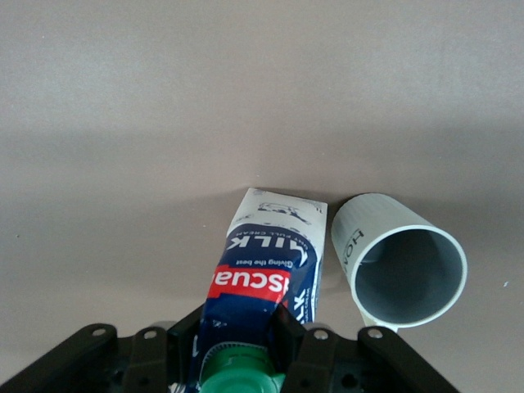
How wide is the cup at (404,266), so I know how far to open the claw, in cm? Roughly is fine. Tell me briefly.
Maybe 8 centimeters.
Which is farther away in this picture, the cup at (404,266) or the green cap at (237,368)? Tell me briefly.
Looks like the cup.
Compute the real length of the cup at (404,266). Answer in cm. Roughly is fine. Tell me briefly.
Somewhere around 11 centimeters.
